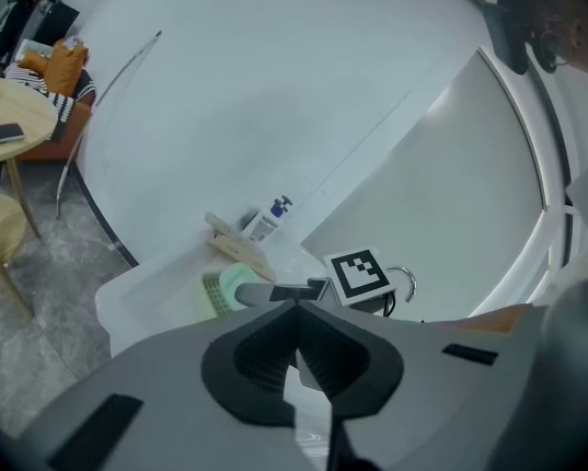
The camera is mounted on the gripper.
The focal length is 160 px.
The dish located at 217,294 appears at a camera distance of 24.2 cm.
Straight-line distance, the dish located at 217,294 to the surface at 214,261: 7.8 cm.
In the real scene, the surface at 273,295 and the surface at 274,298 are separated by 0.4 cm, point to point.
The surface at 268,287 has a depth from the camera of 18.7 cm.
From where the picture was taken, the surface at 274,298 is about 17.8 cm away.
